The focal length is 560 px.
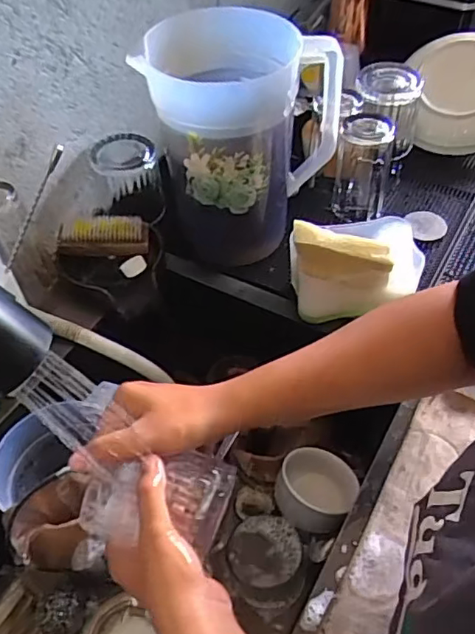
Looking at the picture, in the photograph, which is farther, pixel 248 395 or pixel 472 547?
pixel 248 395

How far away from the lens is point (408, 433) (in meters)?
0.541

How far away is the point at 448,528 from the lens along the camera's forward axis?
280 millimetres

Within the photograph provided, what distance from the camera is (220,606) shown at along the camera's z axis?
36.0 cm

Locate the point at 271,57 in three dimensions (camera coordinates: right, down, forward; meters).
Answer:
(0.039, -0.296, 0.656)

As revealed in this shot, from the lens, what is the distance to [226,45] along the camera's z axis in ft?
2.113

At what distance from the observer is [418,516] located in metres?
0.314

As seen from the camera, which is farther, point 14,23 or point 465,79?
point 465,79

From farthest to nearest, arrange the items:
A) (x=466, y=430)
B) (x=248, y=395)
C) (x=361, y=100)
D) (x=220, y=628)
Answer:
(x=361, y=100) > (x=466, y=430) > (x=248, y=395) > (x=220, y=628)

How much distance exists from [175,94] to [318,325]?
28.6 centimetres

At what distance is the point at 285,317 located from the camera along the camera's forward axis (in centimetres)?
65.7

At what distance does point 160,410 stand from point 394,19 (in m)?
0.857

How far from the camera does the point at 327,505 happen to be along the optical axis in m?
0.649

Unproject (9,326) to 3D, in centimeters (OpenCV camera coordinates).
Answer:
(-12.2, 0.6, 30.8)

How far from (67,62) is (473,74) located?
571 mm

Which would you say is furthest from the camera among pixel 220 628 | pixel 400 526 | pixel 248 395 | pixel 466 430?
pixel 466 430

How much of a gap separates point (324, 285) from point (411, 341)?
236 millimetres

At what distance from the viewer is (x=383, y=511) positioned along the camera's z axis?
1.623ft

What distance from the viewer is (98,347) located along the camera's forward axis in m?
0.642

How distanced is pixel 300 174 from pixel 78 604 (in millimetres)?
562

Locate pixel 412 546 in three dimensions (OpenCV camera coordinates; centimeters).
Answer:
(9.7, 12.7, 30.1)

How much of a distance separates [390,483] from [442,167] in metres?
0.511

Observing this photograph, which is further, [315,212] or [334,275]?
[315,212]
